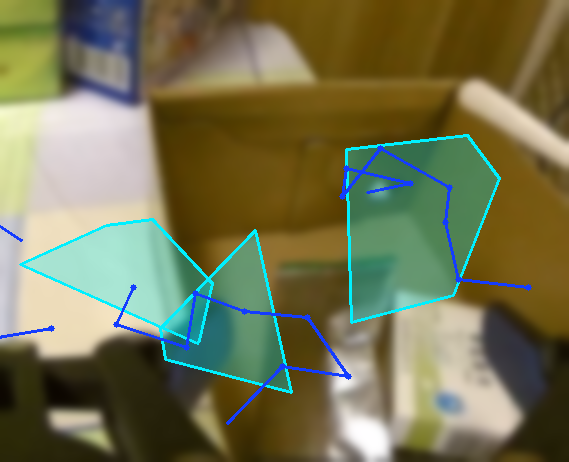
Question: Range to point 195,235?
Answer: 38.6 centimeters or so.

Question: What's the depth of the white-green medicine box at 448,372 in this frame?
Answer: About 28.5 centimeters.

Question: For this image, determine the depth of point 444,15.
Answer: Roughly 73.1 centimeters.

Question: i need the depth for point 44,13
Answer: Close to 41.0 centimeters.

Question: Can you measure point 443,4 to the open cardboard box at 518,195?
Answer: About 50.7 centimeters, straight-line.

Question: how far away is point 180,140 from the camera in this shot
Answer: The camera is 31.9 centimeters from point 180,140.

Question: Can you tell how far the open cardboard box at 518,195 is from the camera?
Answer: Depth: 31.5 centimeters.

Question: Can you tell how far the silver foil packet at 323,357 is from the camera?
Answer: 27.9 centimeters from the camera.

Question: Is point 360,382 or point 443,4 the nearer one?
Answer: Point 360,382 is the nearer one.

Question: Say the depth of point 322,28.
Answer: It's 67.7 centimeters away.

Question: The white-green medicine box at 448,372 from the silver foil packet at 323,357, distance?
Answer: 7.0 centimeters or so.

